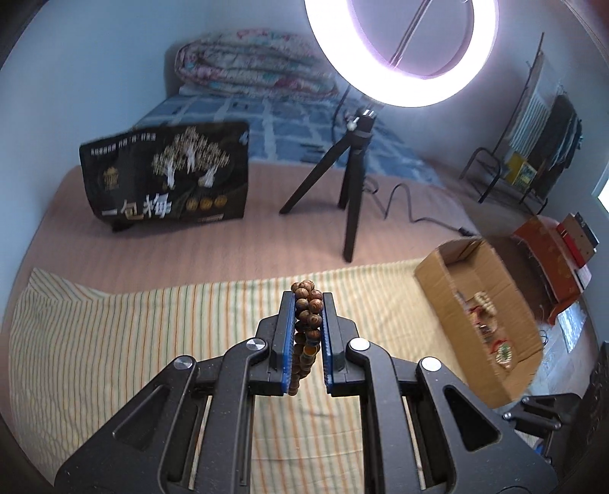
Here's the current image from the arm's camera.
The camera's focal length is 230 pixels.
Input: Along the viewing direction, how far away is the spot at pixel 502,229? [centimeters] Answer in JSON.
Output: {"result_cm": 130.1}
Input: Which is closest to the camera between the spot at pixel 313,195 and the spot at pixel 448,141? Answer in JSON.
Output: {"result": "spot at pixel 313,195"}
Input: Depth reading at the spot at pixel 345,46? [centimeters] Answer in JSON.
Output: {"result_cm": 14.6}
